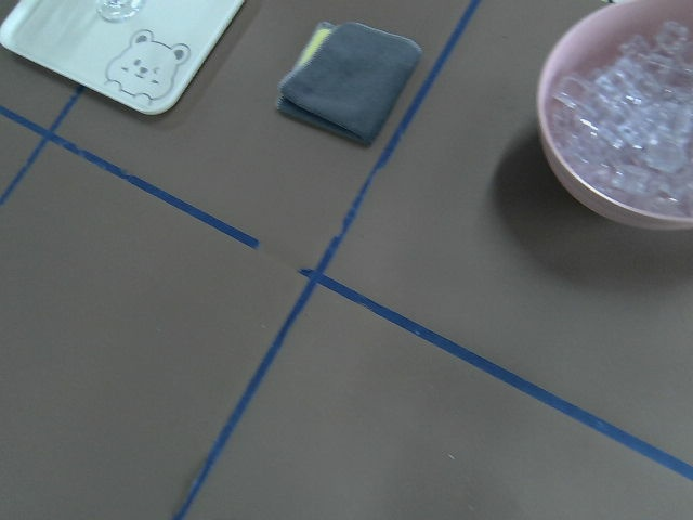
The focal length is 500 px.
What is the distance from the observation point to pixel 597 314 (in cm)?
44.0

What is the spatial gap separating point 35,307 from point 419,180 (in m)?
0.436

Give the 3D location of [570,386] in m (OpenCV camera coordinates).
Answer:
(0.190, 0.109, 0.427)

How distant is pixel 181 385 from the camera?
0.489 meters

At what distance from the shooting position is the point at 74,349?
1.711 feet

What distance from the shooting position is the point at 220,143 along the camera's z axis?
568 mm

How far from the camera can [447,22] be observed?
562 mm

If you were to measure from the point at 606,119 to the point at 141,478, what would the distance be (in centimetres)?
53.2

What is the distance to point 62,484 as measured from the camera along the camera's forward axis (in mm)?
480

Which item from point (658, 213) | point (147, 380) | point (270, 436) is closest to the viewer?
point (658, 213)

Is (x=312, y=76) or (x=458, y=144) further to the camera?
(x=312, y=76)

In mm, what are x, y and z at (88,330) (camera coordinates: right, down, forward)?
(-272, 76, 525)

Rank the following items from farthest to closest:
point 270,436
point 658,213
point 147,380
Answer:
1. point 147,380
2. point 270,436
3. point 658,213

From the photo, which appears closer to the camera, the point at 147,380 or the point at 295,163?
the point at 147,380

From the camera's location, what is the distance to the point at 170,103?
0.588 metres

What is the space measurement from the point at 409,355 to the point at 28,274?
1.417 feet

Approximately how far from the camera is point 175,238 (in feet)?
1.773

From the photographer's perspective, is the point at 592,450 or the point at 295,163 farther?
the point at 295,163

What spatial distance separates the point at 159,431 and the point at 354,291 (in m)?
0.229

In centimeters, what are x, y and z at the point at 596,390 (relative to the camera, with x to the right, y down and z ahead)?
(21.0, 11.2, 42.2)

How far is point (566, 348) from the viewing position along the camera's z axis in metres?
0.437

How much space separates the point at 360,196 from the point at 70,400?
1.176ft

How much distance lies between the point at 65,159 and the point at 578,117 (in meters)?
0.564
